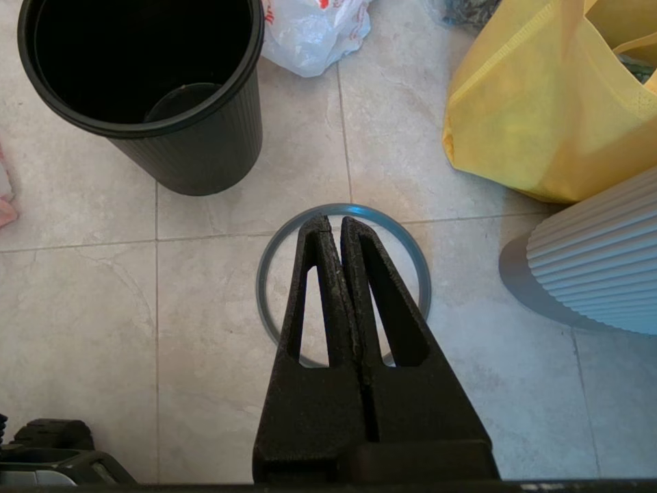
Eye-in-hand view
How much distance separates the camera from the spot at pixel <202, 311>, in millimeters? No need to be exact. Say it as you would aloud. six hundred forty-four millimetres
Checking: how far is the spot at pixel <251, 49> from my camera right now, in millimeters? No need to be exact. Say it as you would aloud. four hundred forty-two millimetres
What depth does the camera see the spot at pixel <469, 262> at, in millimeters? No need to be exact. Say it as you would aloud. six hundred seventy-five millimetres
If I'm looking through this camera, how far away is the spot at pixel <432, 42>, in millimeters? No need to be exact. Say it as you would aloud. seven hundred forty-four millimetres
